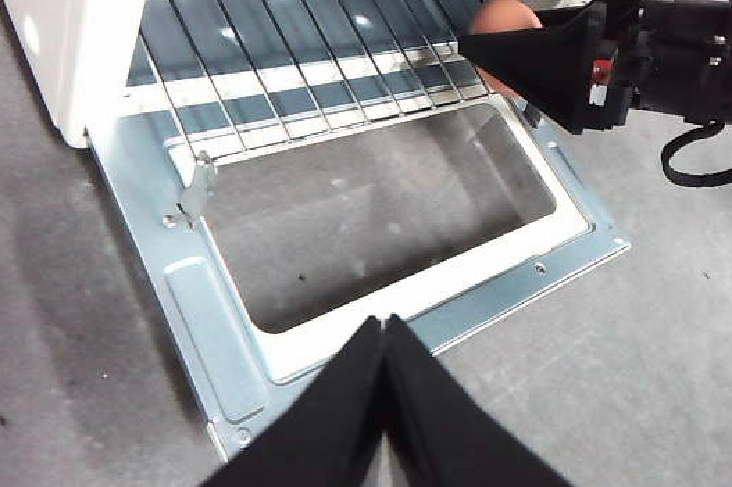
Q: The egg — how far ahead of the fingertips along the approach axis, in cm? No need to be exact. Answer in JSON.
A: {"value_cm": 28}
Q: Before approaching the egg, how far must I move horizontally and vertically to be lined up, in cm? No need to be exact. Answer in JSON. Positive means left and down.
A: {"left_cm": -7, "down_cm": -3}
